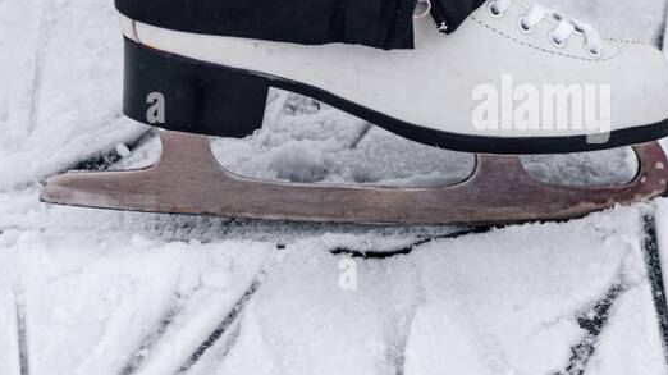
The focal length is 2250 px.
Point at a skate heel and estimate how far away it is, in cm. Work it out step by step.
Location: (191, 94)
Edge pixels: (126, 77), (262, 111)
Size in pixels = √((262 − 126)² + (111 − 77)²) = 140 px
Real size ≈ 6.4 cm
Depth = focal length × real size ÷ size in pixels = 2250 × 6.4 ÷ 140 = 102.9 cm
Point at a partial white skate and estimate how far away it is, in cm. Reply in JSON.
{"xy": [408, 99], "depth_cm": 103.5}
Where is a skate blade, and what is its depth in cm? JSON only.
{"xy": [352, 206], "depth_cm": 107.8}
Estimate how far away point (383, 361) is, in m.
1.02
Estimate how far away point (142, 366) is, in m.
1.02
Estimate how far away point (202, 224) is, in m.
1.08
